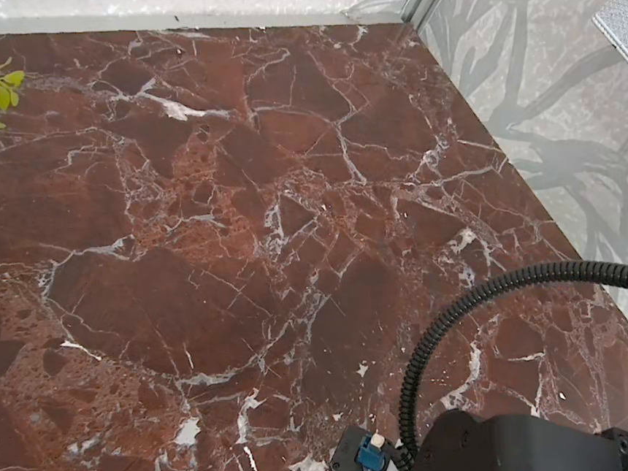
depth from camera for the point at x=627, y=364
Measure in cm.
57.2 cm
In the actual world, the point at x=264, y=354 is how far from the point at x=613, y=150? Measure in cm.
55.5 cm
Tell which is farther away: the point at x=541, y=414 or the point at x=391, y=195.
the point at x=391, y=195
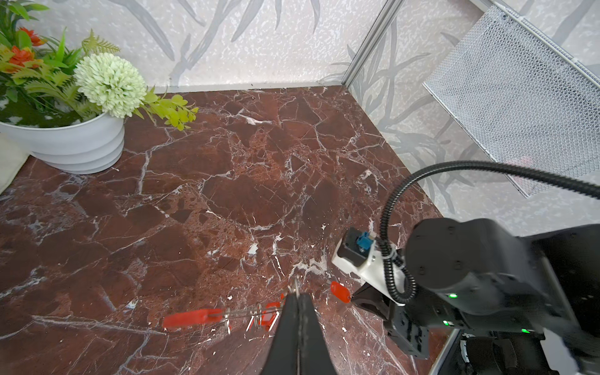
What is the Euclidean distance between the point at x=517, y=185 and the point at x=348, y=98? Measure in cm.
51.1 cm
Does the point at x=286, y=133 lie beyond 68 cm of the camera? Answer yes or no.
no
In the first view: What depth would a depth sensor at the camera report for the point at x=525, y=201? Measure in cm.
66.9 cm
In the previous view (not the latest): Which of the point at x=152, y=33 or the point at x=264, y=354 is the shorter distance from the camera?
the point at x=264, y=354
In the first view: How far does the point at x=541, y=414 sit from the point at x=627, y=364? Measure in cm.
18.4 cm
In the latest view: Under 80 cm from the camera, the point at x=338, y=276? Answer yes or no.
yes
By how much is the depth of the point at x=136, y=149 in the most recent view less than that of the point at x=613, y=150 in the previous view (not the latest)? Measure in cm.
28.6 cm
